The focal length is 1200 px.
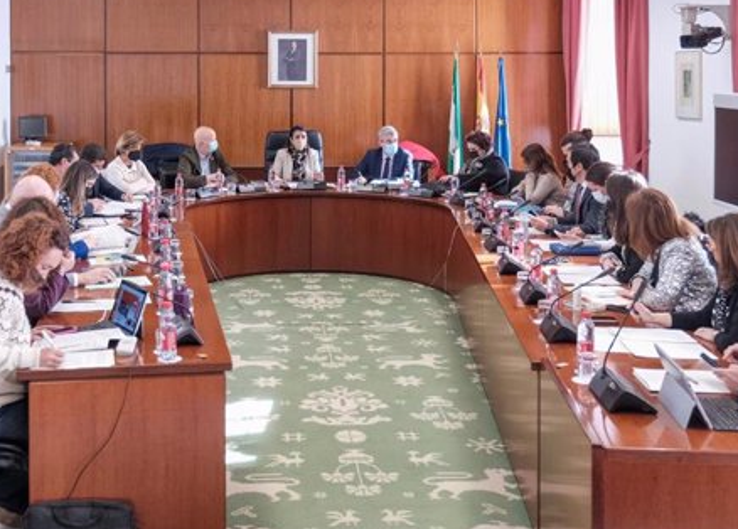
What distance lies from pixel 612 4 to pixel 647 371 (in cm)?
835

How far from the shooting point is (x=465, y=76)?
11941mm

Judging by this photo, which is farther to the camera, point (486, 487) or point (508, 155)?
point (508, 155)

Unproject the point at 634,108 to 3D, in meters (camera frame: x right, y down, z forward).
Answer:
(2.15, -1.26, 9.62)

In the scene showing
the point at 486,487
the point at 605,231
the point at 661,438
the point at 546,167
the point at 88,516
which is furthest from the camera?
the point at 546,167

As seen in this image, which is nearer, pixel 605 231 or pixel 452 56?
pixel 605 231

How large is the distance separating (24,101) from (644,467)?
33.0 ft

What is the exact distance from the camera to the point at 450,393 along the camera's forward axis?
6118 millimetres

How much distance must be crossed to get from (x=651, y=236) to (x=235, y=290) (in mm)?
4689

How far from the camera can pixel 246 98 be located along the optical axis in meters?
11.9

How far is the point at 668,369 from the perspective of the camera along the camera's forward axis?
132 inches

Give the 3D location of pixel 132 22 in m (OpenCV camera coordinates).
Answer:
(-2.32, -2.37, 11.83)

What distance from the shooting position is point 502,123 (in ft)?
37.7

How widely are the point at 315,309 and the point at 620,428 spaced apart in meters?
5.33

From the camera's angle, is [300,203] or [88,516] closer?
[88,516]

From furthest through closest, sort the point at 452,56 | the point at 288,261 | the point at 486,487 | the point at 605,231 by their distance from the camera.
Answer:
the point at 452,56
the point at 288,261
the point at 605,231
the point at 486,487

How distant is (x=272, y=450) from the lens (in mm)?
5176

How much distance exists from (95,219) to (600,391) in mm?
4822

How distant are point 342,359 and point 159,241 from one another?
1.23m

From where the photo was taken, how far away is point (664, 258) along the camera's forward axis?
16.0ft

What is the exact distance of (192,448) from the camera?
394 cm

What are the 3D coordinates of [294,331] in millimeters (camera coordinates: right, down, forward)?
(-473, 421, 7612)

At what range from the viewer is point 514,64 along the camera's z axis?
39.1 feet
